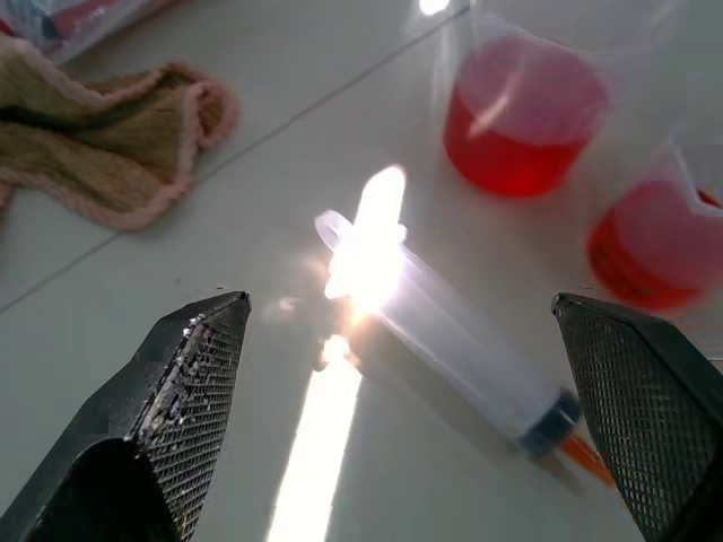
(1) Could you estimate how far the point at [641, 455] is from the camera (cm)? Return JSON.
Solution: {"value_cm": 7.1}
(2) Checking: how far is the point at [31, 18] from my camera right now (cm)? Return JSON.
Solution: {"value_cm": 31.5}
(3) depth from camera for the point at [541, 463]
(Unit: cm) Return JSON.
Solution: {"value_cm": 20.7}
(4) the depth at the point at [206, 117] (cm)? Return JSON.
Solution: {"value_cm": 31.2}
(5) More than 13 cm between the camera and the point at [44, 185]? Return JSON.
Solution: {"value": true}
(6) Would you say the point at [96, 253] sits under 60 cm away from the camera? Return JSON.
Solution: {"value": true}
(7) Range to the point at [215, 322] (cm)? Return JSON.
Solution: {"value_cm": 8.1}
